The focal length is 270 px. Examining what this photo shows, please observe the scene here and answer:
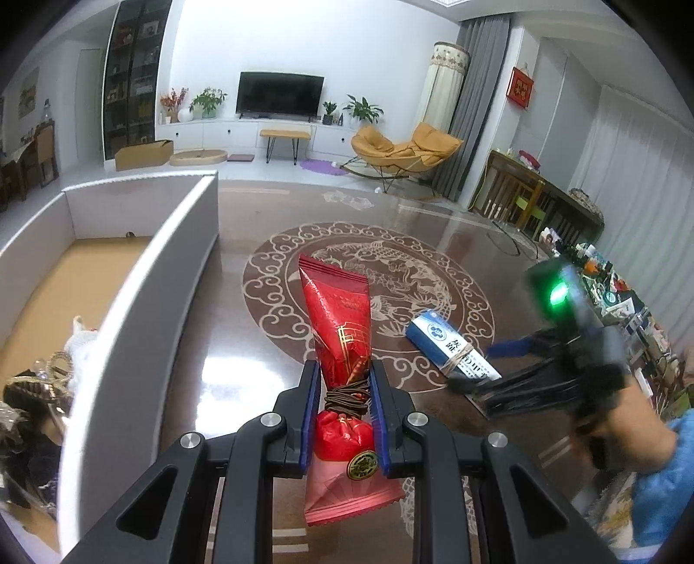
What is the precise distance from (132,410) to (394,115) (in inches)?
126.61

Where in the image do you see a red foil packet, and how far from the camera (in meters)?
(342, 321), 0.120 meters

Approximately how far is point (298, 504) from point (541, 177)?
2340 mm

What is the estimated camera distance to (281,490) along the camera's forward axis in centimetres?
16.1

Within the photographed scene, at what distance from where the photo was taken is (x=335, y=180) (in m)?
2.127

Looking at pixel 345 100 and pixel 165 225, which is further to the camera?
pixel 345 100

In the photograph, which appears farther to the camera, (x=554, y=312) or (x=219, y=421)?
(x=219, y=421)

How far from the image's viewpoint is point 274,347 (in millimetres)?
255

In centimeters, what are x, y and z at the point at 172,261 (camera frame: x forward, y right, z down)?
(20.7, -15.1, -3.6)

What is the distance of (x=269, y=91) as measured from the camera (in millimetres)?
2087

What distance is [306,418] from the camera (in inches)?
3.19

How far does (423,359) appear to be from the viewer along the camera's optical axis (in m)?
0.279

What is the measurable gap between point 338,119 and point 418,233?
2654 millimetres

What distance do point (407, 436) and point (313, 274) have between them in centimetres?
9.0

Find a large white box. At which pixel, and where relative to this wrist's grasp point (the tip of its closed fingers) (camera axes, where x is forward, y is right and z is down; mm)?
[129, 303], offset (3, -135, -33)

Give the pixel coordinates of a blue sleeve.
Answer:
[663,477]

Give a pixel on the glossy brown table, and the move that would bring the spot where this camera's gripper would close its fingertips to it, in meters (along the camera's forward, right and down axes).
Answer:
(243, 347), offset (0.117, -0.094, 0.011)

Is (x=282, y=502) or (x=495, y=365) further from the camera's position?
(x=495, y=365)

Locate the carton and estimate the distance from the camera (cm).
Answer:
(438, 342), 26.7 cm

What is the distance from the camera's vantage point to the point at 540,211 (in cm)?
168.0

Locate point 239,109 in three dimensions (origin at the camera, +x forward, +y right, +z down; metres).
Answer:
(2.154, -1.064, -2.038)

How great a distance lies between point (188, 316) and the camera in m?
0.259

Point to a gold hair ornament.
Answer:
[39, 377]
